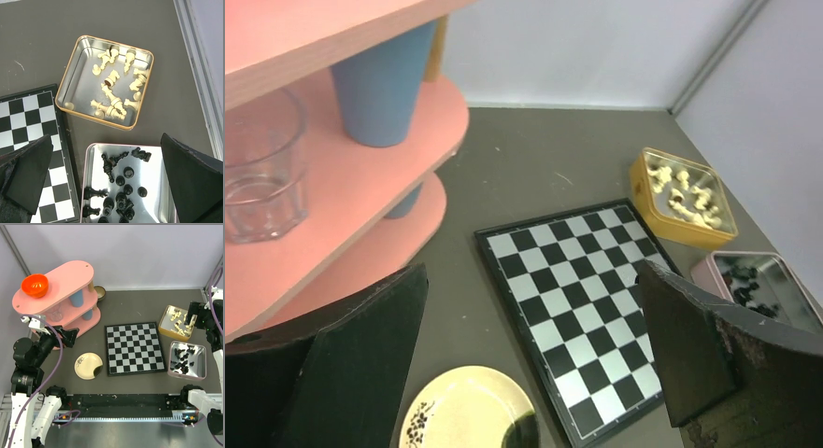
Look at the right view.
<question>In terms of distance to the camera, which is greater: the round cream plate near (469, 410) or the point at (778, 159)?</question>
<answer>point at (778, 159)</answer>
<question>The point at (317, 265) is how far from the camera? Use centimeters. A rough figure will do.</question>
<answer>27</answer>
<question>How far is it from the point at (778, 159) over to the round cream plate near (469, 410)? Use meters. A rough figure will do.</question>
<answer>0.83</answer>
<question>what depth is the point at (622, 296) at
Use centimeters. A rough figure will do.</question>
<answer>55</answer>
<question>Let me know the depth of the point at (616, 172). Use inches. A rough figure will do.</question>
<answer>30</answer>
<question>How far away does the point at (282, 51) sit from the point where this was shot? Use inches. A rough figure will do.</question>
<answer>6</answer>
